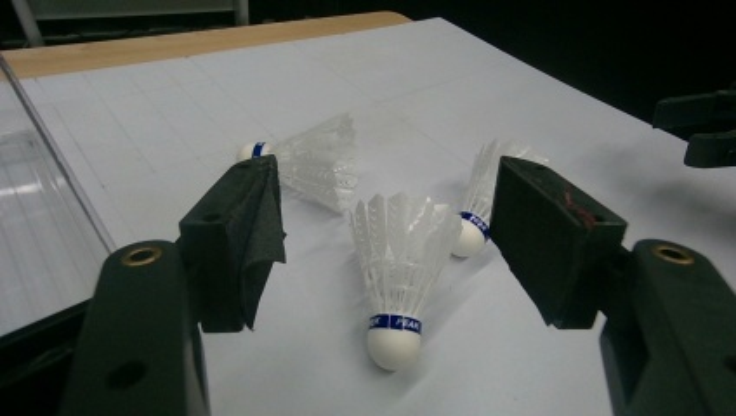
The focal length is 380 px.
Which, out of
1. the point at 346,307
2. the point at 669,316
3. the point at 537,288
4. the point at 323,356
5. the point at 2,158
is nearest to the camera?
the point at 669,316

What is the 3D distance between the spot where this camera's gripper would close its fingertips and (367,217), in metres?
0.085

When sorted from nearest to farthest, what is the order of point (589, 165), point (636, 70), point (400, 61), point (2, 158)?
1. point (2, 158)
2. point (589, 165)
3. point (400, 61)
4. point (636, 70)

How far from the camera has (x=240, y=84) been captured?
0.349 m

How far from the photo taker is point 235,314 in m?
0.081

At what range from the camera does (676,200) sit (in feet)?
1.123

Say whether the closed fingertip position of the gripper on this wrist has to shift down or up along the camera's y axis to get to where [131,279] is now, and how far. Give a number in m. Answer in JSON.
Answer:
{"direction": "down", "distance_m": 0.017}

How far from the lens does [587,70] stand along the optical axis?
0.573 meters

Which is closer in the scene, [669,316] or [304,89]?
[669,316]

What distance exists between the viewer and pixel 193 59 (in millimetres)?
366

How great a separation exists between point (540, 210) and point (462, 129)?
0.294m

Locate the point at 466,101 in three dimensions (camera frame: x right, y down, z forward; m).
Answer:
(0.106, -0.117, 0.411)

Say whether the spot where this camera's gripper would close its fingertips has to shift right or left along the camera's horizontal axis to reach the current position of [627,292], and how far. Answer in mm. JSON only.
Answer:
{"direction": "right", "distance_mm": 45}

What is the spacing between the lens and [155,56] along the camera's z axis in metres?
0.392

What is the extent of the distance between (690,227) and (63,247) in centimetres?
44.8

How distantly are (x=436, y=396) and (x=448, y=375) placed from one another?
0.042ft

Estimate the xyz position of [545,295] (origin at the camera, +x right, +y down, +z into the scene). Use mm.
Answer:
(41, 20, 87)

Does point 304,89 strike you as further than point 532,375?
Yes

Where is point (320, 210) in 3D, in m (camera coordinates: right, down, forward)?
(-0.032, 0.001, 0.251)

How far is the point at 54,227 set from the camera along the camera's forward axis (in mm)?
204

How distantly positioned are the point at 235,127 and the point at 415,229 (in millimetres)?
188

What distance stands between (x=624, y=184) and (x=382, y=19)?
433 mm

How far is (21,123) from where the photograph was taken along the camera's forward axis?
0.843 feet

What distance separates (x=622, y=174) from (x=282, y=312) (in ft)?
1.128

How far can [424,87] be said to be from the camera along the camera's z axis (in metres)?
0.416

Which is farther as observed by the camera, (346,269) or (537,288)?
(346,269)

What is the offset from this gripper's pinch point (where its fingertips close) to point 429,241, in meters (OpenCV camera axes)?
(0.025, 0.021, 0.079)
